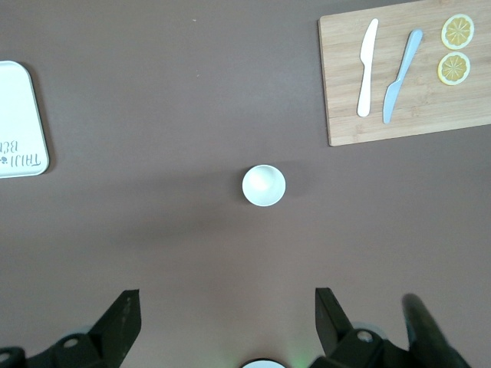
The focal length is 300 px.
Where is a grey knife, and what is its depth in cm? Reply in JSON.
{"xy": [402, 74], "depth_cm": 55.5}
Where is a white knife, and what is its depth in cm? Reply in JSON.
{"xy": [367, 67], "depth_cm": 55.5}
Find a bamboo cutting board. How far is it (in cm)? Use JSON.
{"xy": [406, 116], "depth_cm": 57.2}
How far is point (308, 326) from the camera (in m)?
0.68
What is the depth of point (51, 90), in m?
0.57
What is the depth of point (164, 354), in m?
0.69
